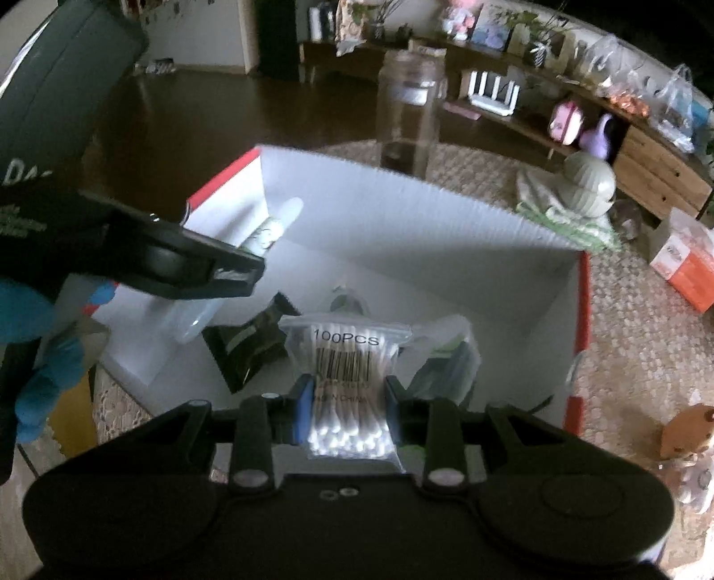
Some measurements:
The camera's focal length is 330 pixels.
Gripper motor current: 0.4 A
Input: What is the depth value of point (x=349, y=166) in inches?
Output: About 9.4 in.
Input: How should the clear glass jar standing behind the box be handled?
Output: It should be grasped gently and kept upright, as glass may break if it is squeezed too hard or dropped.
Input: I need to know if the black packet at (x=250, y=344) is closer than 4 in to the camera.
Output: No.
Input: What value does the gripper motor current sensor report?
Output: 0.4 A
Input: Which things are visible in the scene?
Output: The view includes a white box with red edges, a bag of cotton swabs, a black packet, a clear jar, a folded cloth, black gripper parts, and a wooden cabinet bearing various items.
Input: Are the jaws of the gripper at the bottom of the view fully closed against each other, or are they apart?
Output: The jaws are apart, with a bag of cotton swabs located between them in the view.
Input: How far off is point (x=151, y=94) from whoever took this picture in inches?
Output: About 93.3 in.
Input: the depth at point (x=257, y=372) in inches?
Output: About 9.9 in.
